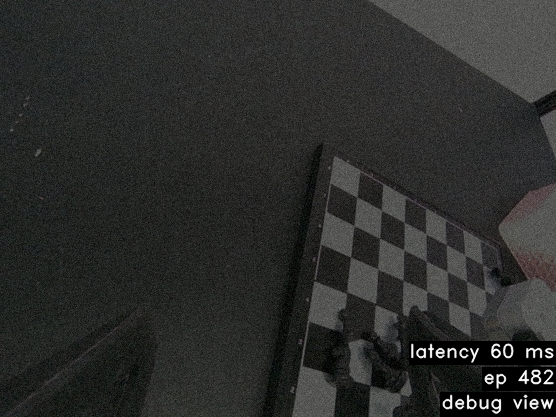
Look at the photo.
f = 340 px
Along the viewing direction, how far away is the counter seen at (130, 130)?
Seen from the camera, the counter seen at (130, 130) lies at a depth of 255mm.
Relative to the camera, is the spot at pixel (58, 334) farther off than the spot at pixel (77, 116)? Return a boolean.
False
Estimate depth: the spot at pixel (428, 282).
The spot at pixel (428, 282) has a depth from the camera of 333mm.
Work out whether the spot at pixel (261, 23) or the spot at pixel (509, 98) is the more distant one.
Comparing the spot at pixel (261, 23) with the spot at pixel (509, 98), the object at greater depth is the spot at pixel (509, 98).
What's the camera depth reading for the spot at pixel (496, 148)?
From the lens, the spot at pixel (496, 148) is about 561mm away.
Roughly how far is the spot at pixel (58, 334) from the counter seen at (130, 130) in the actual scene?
The distance from the spot at pixel (58, 334) to the counter seen at (130, 130) is 146mm.
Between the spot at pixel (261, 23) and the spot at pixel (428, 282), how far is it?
As the crow flies, the spot at pixel (428, 282) to the spot at pixel (261, 23) is 328mm.
